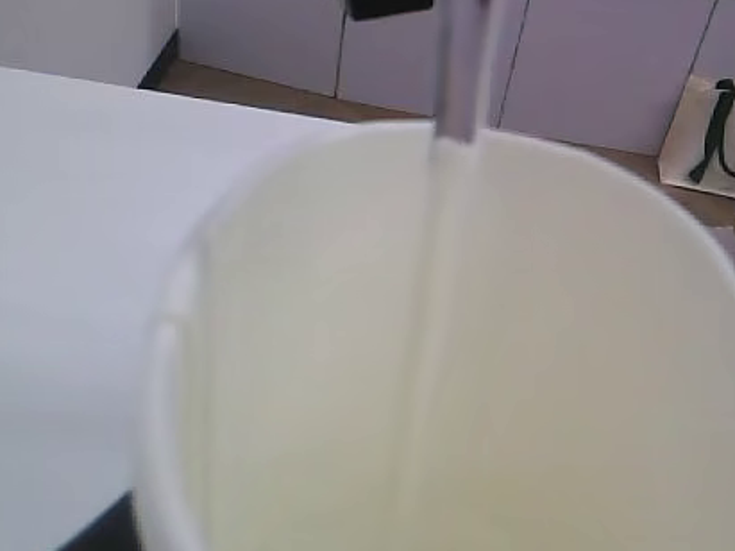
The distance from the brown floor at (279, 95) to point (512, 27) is 554 millimetres.
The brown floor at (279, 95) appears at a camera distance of 2055 millimetres.
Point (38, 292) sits 339 millimetres from the camera.
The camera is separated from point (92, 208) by 389 millimetres.
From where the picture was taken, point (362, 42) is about 1993 millimetres away.
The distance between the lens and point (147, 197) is 401 millimetres.
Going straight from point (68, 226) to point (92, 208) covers 16 millimetres.
